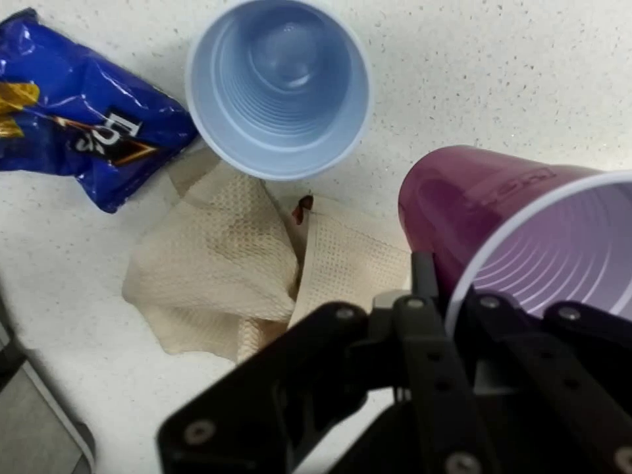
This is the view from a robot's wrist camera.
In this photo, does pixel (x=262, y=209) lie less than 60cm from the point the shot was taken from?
yes
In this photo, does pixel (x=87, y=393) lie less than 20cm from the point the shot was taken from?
no
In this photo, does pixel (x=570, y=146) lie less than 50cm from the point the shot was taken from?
yes
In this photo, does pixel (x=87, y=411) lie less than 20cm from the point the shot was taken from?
no
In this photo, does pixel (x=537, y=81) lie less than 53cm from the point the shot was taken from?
yes
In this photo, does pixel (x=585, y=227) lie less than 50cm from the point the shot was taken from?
yes
